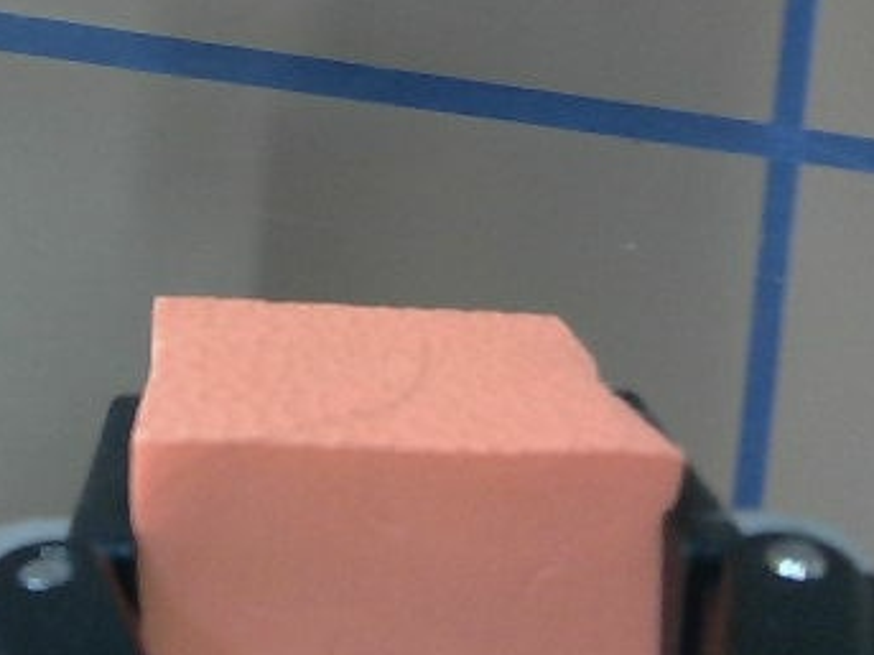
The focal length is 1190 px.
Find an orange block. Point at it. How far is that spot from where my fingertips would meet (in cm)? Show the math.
Where the fingertips would meet: pixel (379, 459), depth ≈ 15.9 cm
Orange block: pixel (401, 505), depth ≈ 11.5 cm
Ahead = object depth - fingertip depth = 11.5 - 15.9 = -4.4 cm
Right of the fingertips ≈ -0.1 cm
Down from the fingertips ≈ -0.6 cm
Total distance = √(ahead² + right² + down²) = √((-4.4)² + (-0.1)² + (-0.6)²) = 4.4 cm
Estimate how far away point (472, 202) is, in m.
0.32
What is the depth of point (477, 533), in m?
0.12
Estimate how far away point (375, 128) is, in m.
0.32
